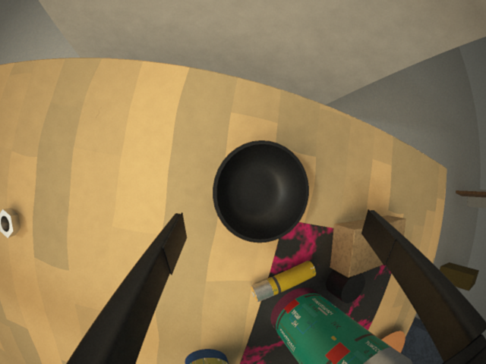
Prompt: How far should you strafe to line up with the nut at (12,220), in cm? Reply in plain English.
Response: The lateral shift required before the jaws line up with the nut at (12,220) is 24.9 centimetres to the left.

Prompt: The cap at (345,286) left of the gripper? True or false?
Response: false

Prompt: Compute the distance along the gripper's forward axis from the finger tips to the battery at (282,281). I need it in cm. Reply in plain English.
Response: Along where the gripper points, the separation between its tips and the battery at (282,281) is 3.7 centimetres.

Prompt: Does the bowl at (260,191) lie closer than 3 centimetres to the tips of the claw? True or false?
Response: false

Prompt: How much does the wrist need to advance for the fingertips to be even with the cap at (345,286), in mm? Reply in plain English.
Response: Along where the gripper points, the separation between its tips and the cap at (345,286) is 38 millimetres.

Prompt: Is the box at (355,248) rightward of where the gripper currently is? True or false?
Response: true

